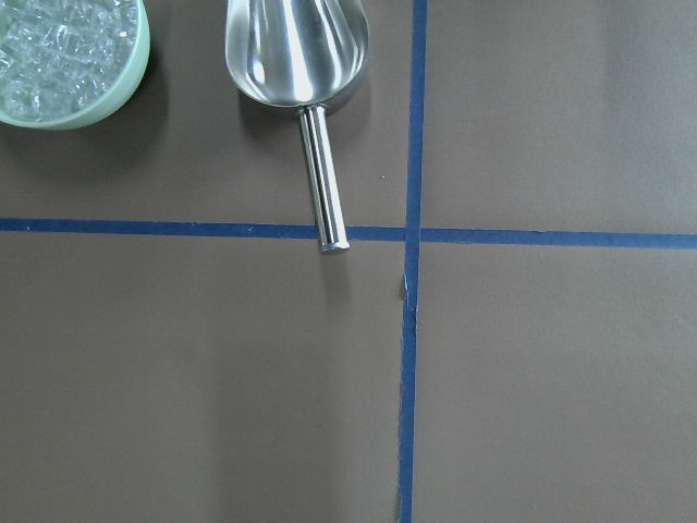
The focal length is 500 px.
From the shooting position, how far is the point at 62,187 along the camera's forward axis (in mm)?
377

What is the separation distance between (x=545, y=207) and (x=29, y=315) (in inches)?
15.14

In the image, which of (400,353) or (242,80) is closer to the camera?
(242,80)

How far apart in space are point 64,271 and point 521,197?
33.8 centimetres

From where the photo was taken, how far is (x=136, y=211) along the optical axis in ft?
1.223

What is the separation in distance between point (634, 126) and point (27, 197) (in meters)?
0.446

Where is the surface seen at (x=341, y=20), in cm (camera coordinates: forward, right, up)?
(33.7, -0.6, 16.1)

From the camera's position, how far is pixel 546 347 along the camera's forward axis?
351 mm

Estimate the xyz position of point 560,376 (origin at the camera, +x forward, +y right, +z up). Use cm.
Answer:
(35.0, 14.6, -8.1)

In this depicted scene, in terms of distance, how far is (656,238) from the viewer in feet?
1.149

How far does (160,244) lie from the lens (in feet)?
1.217

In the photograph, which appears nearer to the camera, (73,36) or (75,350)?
(73,36)

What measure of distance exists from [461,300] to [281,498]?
190mm

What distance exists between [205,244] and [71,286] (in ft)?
0.346

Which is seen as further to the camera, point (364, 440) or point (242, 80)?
point (364, 440)

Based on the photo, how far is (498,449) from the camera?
0.350 m

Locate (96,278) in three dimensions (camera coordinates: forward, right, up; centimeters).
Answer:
(37.3, -18.8, -1.4)

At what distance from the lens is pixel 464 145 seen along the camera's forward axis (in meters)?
0.361

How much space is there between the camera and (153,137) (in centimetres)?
37.5

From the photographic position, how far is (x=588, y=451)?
13.63 inches

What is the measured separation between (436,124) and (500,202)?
7.2cm
